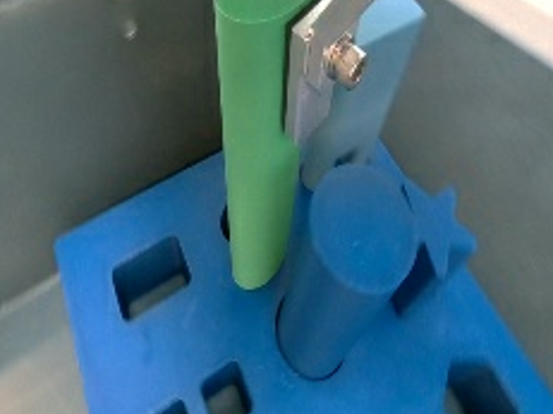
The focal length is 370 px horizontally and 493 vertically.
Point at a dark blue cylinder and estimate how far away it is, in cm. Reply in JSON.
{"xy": [360, 245], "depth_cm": 13.4}
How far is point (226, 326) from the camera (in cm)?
21.8
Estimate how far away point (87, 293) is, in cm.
22.0
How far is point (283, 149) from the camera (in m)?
0.154
